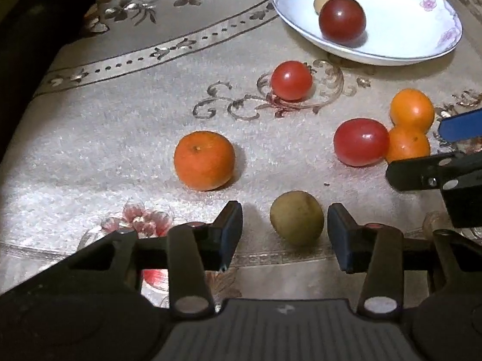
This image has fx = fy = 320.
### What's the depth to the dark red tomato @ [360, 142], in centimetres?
The dark red tomato @ [360, 142] sits about 18.1 centimetres away.

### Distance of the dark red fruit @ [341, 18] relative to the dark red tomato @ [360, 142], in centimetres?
Around 11.1 centimetres.

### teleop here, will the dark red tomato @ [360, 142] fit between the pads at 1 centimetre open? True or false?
False.

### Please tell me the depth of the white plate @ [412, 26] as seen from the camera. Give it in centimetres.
Around 28.9 centimetres.

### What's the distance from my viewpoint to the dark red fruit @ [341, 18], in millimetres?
I'd estimate 238 millimetres.

